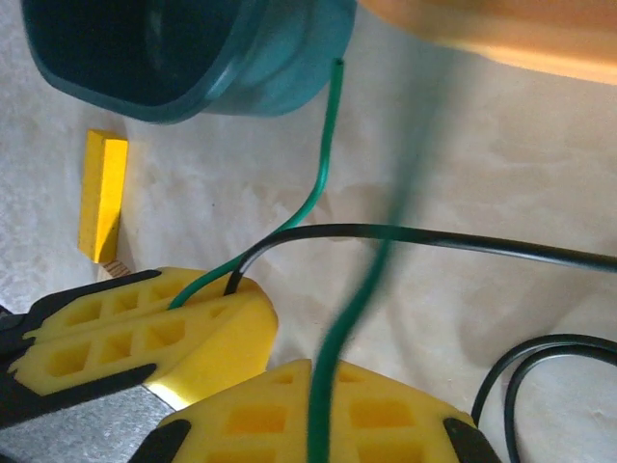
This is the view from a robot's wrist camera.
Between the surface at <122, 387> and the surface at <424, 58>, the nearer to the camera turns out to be the surface at <122, 387>.
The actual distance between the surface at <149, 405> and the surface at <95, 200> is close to 21.4 cm.
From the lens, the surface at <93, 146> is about 25.4 cm away.
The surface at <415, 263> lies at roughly 14.5 cm from the camera.
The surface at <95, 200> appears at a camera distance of 25.9 cm.
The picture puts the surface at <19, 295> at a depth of 42.0 cm.
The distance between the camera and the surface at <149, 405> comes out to 8.7 cm.
